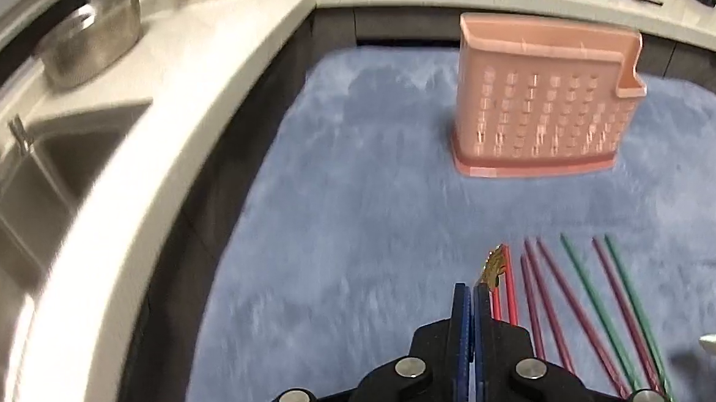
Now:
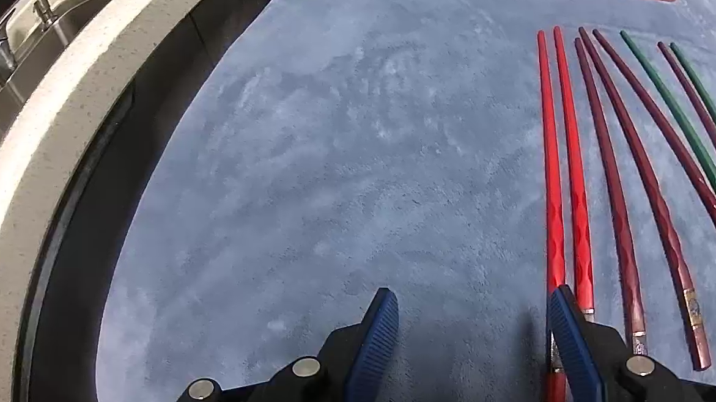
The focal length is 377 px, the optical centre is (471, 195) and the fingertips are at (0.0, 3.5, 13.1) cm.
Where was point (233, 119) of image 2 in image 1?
[252, 344]
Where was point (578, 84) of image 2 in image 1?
[522, 305]
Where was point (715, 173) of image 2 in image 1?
[629, 366]
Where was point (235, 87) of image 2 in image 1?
[244, 309]
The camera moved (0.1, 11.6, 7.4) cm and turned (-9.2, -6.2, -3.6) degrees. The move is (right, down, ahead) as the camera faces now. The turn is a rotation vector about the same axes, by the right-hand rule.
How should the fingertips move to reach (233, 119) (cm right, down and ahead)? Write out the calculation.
Match in image 1: (252, 344)
Lens distortion: too large to triangulate
Depth ≈ 20.4 cm
Right of the camera ≈ -15.3 cm
Down from the camera ≈ -4.9 cm
From the fingertips = (right, down, depth) − fingertips = (-15.3, -4.9, 20.4) − (0.0, 3.5, 13.1) = (-15.3, -8.4, 7.3) cm
Would closing now pinch that exact spot? no
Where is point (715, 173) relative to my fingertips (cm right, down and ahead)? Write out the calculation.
Match in image 1: (629, 366)
Lens distortion: too large to triangulate
Depth ≈ 19.1 cm
Right of the camera ≈ 14.6 cm
Down from the camera ≈ -1.4 cm
From the fingertips = (right, down, depth) − fingertips = (14.6, -1.4, 19.1) − (0.0, 3.5, 13.1) = (14.6, -4.9, 6.0) cm
Would closing now pinch that exact spot? no
